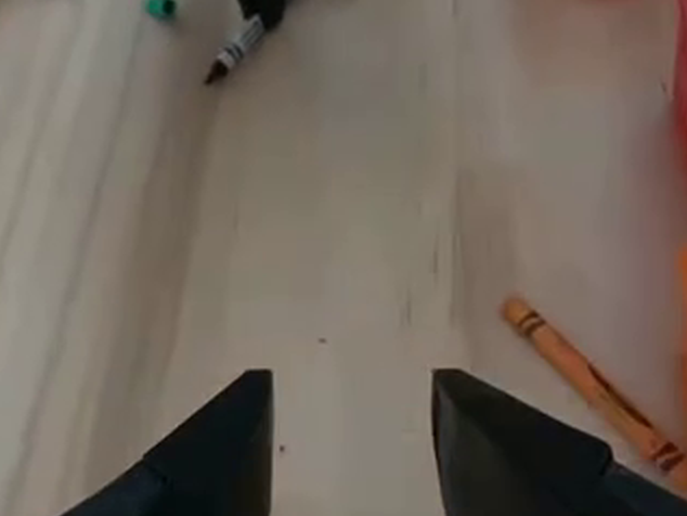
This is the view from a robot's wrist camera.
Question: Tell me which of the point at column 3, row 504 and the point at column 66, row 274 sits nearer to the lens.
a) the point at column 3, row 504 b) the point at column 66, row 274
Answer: a)

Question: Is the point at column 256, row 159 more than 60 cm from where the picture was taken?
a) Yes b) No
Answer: b)

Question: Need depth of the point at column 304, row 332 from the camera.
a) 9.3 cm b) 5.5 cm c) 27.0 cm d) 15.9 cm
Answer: c)

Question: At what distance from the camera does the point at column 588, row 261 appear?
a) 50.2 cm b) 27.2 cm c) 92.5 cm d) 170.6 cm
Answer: b)

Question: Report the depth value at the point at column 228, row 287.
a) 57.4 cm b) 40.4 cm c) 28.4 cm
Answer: c)

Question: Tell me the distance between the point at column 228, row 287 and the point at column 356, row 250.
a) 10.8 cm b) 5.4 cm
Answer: b)

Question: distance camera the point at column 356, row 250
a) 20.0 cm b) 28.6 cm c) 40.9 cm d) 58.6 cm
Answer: b)

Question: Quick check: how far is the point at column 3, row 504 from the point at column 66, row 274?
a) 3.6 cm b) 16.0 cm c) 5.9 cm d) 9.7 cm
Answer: d)

